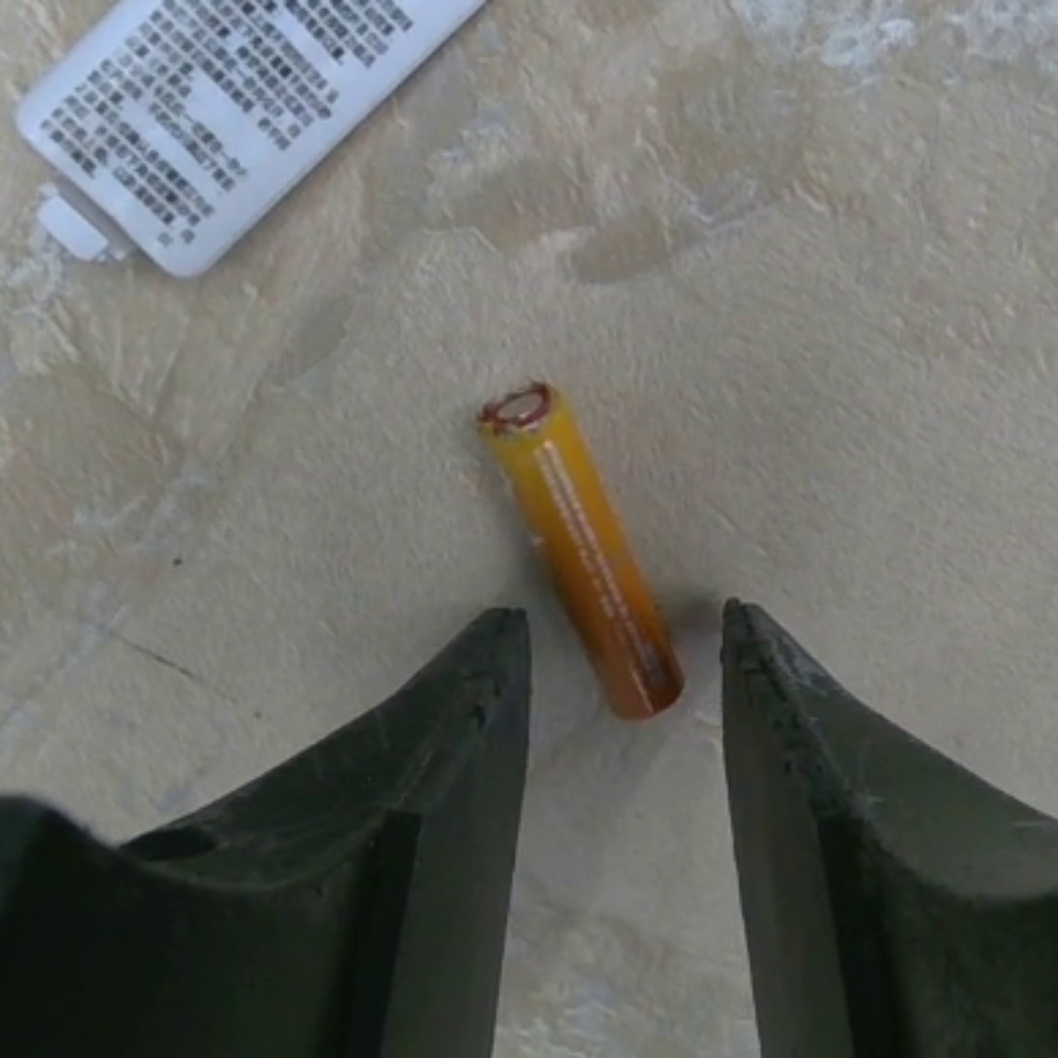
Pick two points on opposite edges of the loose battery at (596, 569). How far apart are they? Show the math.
Real span ≈ 4.5 cm
Opposite edges: (512, 394), (664, 709)
Apparent span = √((664 − 512)² + (709 − 394)²) = 350 px
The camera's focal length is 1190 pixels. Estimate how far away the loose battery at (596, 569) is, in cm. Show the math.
Distance from the camera = focal length × real span ÷ apparent span = 1190 × 4.5 ÷ 350 = 15.3 cm
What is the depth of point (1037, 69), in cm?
13.4
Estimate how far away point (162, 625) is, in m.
0.147
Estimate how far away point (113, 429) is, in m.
0.137
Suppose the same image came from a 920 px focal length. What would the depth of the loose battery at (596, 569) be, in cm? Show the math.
Distance from the camera = focal length × real span ÷ apparent span = 920 × 4.5 ÷ 350 = 11.8 cm
